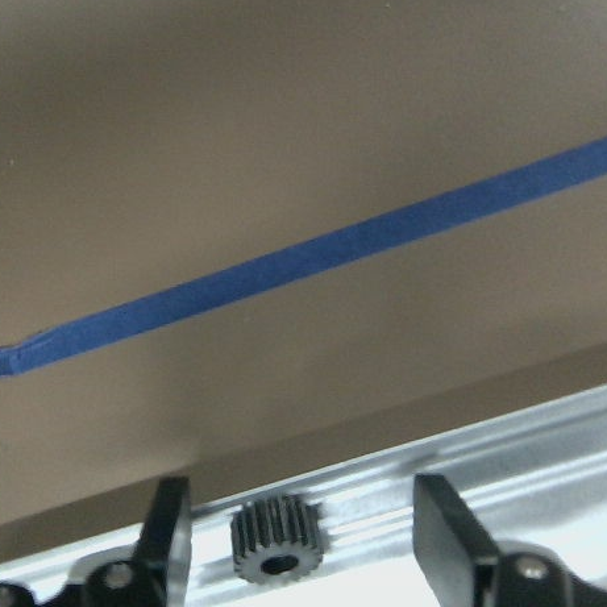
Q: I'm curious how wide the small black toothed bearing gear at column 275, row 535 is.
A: 21 millimeters.
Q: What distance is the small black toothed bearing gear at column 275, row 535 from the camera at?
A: 149 millimeters.
